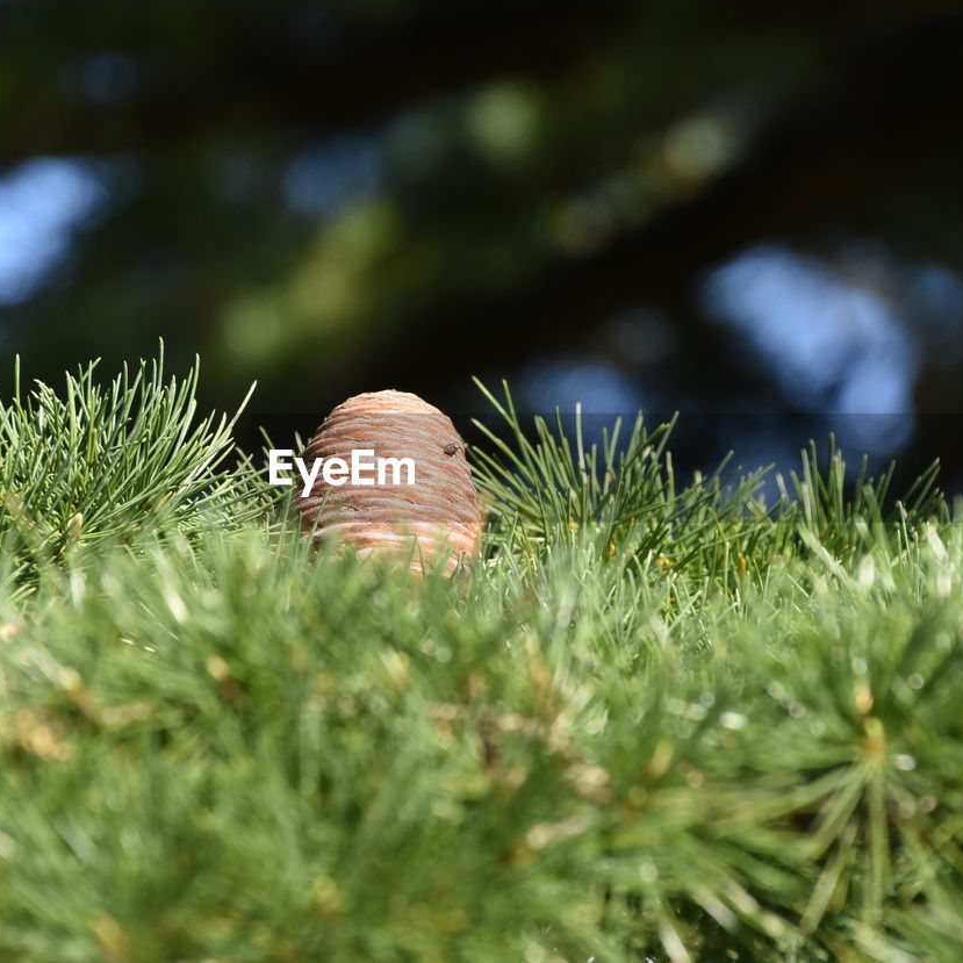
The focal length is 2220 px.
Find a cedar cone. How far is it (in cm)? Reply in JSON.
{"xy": [402, 502], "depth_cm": 58.8}
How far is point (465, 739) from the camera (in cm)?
45.2
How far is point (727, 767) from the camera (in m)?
0.46
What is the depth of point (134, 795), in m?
0.44
